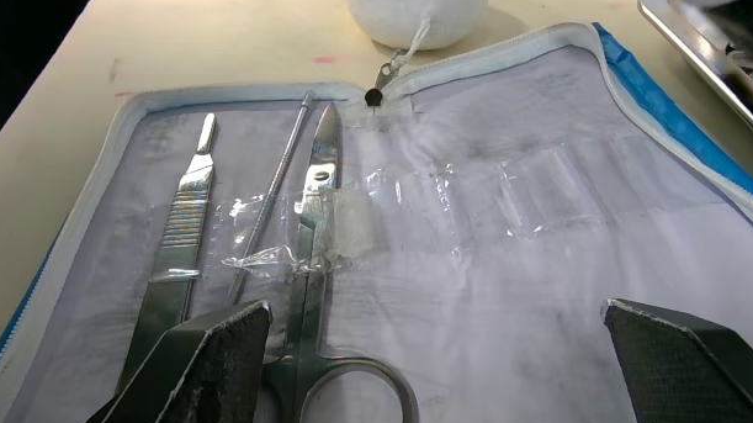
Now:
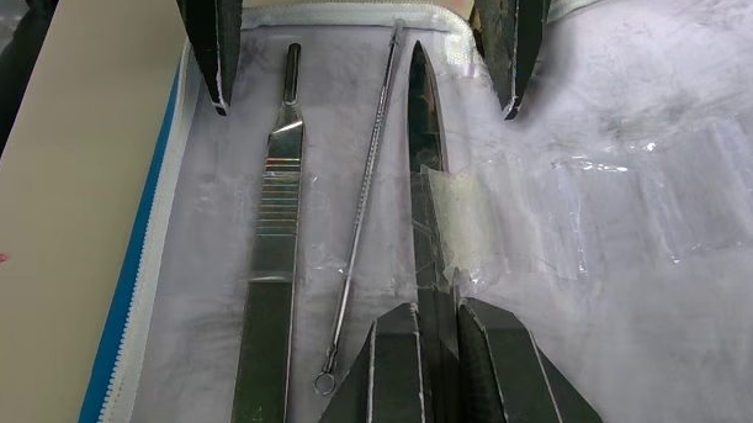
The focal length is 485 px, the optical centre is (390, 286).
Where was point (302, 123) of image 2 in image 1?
[212, 167]
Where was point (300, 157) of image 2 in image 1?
[207, 190]
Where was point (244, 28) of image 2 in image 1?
[170, 107]
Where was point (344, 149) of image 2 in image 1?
[252, 182]
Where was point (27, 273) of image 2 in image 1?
out of view
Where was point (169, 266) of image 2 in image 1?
[74, 280]
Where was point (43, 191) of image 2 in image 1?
out of view
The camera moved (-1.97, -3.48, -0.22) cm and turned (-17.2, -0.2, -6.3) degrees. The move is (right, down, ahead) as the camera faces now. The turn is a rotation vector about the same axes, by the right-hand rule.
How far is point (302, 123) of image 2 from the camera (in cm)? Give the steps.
Match in image 1: (212, 167)
Lens distortion: small
With the camera's turn undone = (212, 167) rotated by (17.2, 0.2, 6.3) degrees = (214, -28)
Parallax in y = -28 - 123 = -151 px
Pixels from centre = -28 - 286 = -314 px
Depth = (focal length * move down - pixels from centre * move ahead) / parallax = (485 * (-3.48) - (-314) * (-0.22)) / (-151) = (-1687.8 - 69.08) / (-151) = -1756.88 / (-151) = 11.6 cm
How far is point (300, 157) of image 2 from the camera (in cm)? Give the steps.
Match in image 1: (207, 190)
Lens distortion: small
With the camera's turn undone = (207, 190) rotated by (17.2, 0.2, 6.3) degrees = (208, 1)
Parallax in y = 1 - 157 = -156 px
Pixels from centre = 1 - 286 = -285 px
Depth = (focal length * move down - pixels from centre * move ahead) / parallax = (485 * (-3.48) - (-285) * (-0.22)) / (-156) = (-1687.8 - 62.7) / (-156) = -1750.5 / (-156) = 11.2 cm
